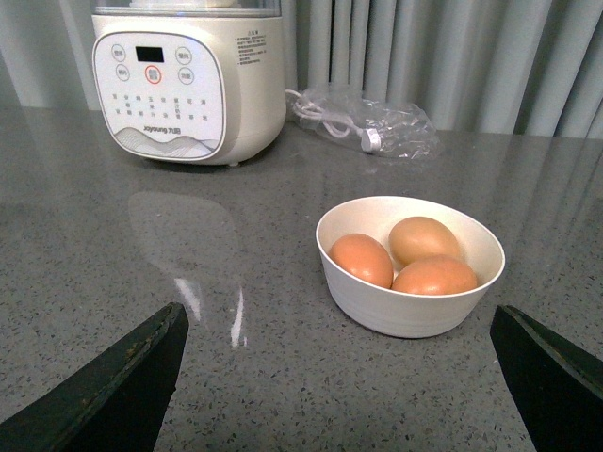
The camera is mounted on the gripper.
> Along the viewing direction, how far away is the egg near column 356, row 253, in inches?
about 9.3 inches
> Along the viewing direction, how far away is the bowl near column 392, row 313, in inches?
about 8.2 inches
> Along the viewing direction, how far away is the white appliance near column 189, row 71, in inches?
about 14.7 inches
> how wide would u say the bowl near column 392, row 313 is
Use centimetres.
about 10.5 centimetres
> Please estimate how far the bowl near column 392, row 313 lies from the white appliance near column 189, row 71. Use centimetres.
about 30.9 centimetres
